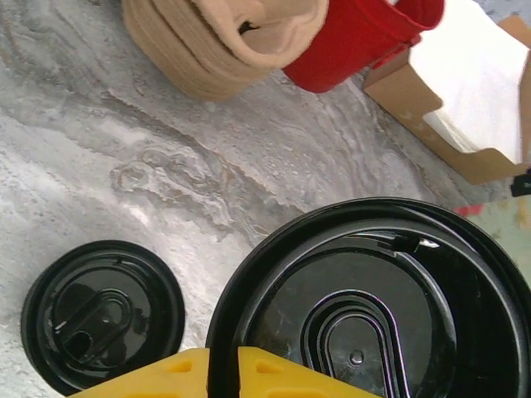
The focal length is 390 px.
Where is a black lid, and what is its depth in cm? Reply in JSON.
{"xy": [103, 311], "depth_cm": 23.3}
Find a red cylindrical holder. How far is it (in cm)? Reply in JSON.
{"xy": [366, 30], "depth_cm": 30.6}
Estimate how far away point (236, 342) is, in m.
0.091
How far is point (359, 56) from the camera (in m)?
0.333
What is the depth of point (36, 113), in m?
0.272
